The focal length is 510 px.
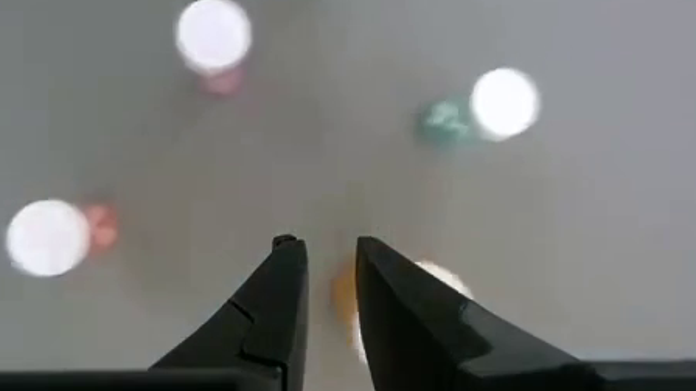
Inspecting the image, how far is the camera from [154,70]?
0.228 metres

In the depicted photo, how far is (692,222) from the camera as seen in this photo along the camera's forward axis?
0.277 m

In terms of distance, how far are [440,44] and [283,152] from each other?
96 mm

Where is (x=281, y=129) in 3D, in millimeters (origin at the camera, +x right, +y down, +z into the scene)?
(-32, -32, 238)

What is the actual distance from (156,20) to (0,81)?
7.7cm

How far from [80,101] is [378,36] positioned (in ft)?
0.481

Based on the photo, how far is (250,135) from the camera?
9.27 inches

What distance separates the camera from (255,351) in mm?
61

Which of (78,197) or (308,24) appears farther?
(308,24)

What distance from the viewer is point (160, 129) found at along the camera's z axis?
0.746 ft

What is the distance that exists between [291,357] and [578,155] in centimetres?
24.0

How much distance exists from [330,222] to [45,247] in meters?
0.124

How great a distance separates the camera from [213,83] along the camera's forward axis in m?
0.216

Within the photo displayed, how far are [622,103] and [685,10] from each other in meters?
0.064

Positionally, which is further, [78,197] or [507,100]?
[78,197]

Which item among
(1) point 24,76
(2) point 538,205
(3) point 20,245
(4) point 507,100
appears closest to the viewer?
(3) point 20,245

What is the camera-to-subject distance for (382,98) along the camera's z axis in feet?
0.815

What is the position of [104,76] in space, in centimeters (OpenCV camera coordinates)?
(-11.4, -5.6, 22.3)

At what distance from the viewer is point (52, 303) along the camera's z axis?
21.6 cm

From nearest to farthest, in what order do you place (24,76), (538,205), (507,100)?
1. (507,100)
2. (24,76)
3. (538,205)

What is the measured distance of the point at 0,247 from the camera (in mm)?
213

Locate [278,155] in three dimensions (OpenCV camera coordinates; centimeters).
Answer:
(-3.3, -1.9, 23.8)
